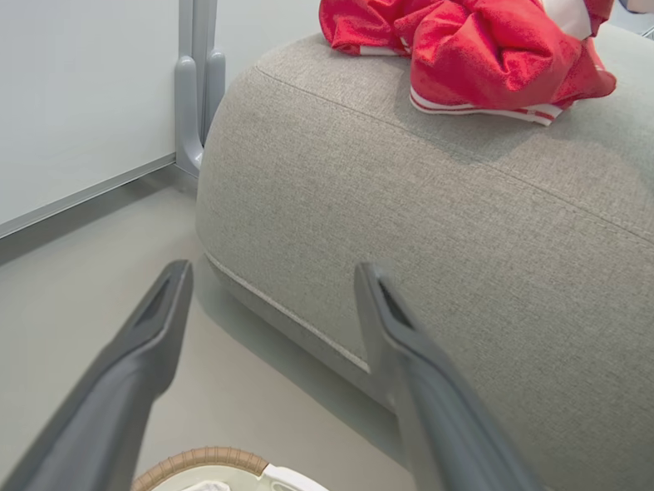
Input: Give me the range from the camera to the seat at 518,256.
Output: 295 millimeters.
Input: The spot at pixel 109,125 and the spot at pixel 609,295: which one is nearer to the camera?
Output: The spot at pixel 609,295.
Input: For my depth test, please say which of the spot at pixel 558,305 and the spot at pixel 200,66 is the farther object.
Output: The spot at pixel 200,66.
Input: Would you say the spot at pixel 620,97 lies more than 800 millimeters from where the camera is? Yes or no?
Output: No.
Input: Which one is deeper in the image, the spot at pixel 561,180 or the spot at pixel 467,419?
Output: The spot at pixel 561,180.
